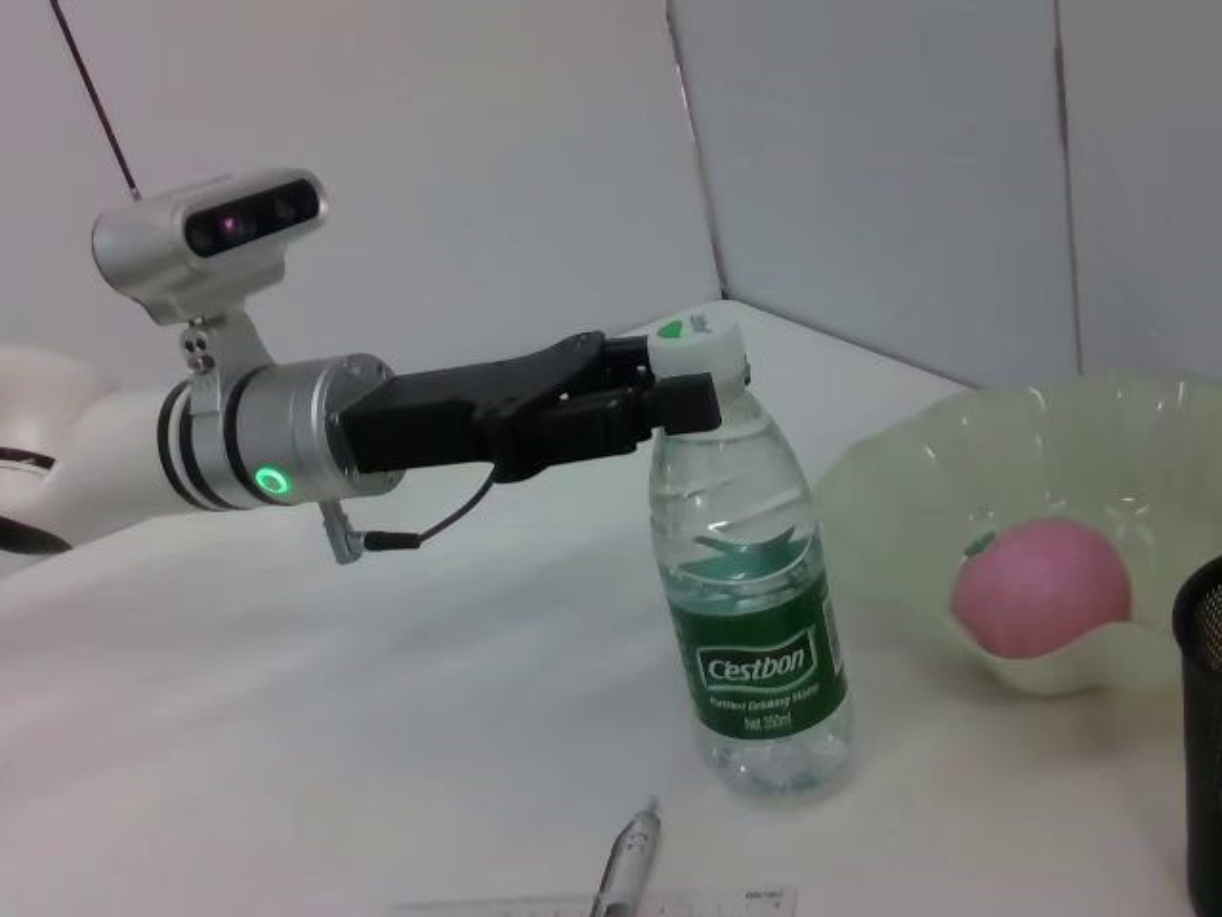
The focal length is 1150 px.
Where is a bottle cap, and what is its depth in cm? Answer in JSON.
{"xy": [694, 342], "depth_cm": 37.4}
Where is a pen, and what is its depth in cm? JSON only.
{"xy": [634, 835], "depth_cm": 43.1}
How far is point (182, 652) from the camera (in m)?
0.653
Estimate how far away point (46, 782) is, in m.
0.570
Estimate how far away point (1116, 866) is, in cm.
38.1
